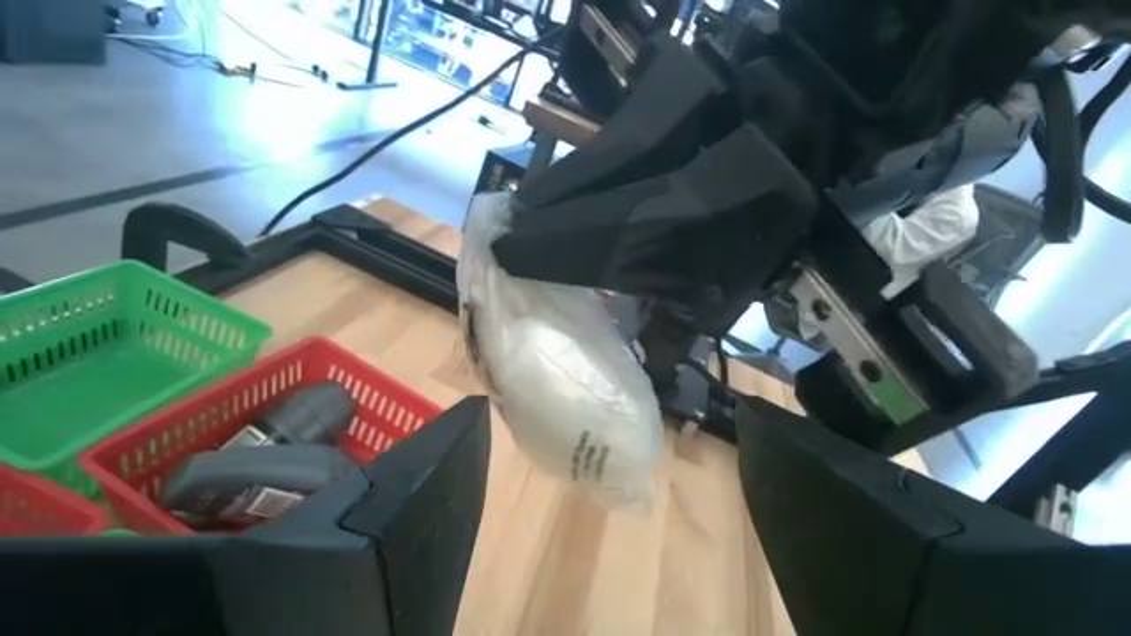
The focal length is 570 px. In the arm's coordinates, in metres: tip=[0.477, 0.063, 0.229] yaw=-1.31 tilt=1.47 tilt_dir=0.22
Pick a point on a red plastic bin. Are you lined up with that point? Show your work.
Red plastic bin: pixel (131, 460)
Spot straight below the gripper: below the image
Gap right in the image ~ -0.169 m
Gap up in the image ~ 0.127 m
Image right, in the arm's axes = (cos(yaw), sin(yaw)) = (cos(-1.31), sin(-1.31)) = (0.258, -0.966)
Image up, in the arm's axes = (-sin(yaw), cos(yaw)) = (0.966, 0.258)
Move = gap right * image right + gap up * image up = -0.169 * (0.258, -0.966) + 0.127 * (0.966, 0.258) = (0.079, 0.196) m
New position = tip + move = (0.477, 0.063) + (0.079, 0.196) = (0.556, 0.259) m
Length of the move = sqrt(0.079**2 + 0.196**2) = 0.211 m
Lined up (within 0.02 m)? 0.211 >= 0.02, so no
